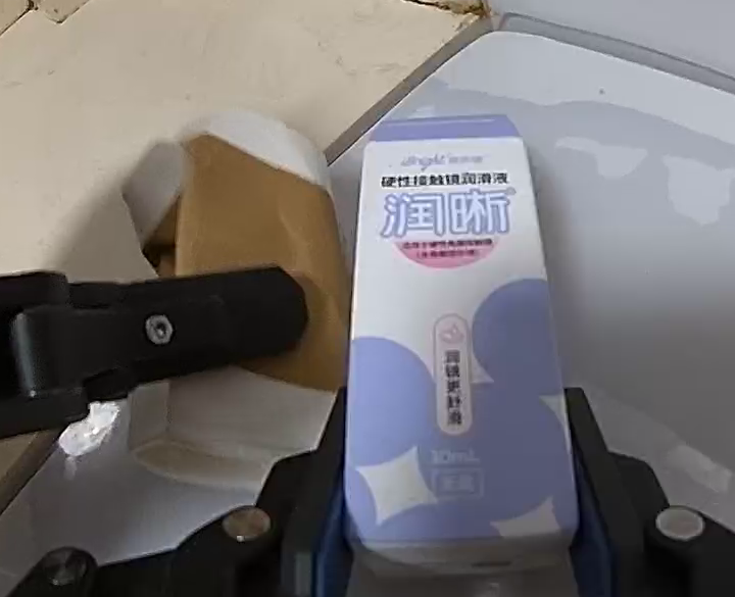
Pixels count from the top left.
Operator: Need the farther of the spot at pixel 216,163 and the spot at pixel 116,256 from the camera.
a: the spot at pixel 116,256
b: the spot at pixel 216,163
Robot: a
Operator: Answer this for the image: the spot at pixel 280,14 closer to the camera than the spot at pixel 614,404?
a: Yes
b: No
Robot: b
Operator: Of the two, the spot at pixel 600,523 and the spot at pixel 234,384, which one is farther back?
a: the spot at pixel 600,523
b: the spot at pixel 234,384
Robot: b
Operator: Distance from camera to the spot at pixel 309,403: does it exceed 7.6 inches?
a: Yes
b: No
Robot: b
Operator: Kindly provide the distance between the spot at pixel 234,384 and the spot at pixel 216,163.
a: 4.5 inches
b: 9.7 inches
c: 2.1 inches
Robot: c
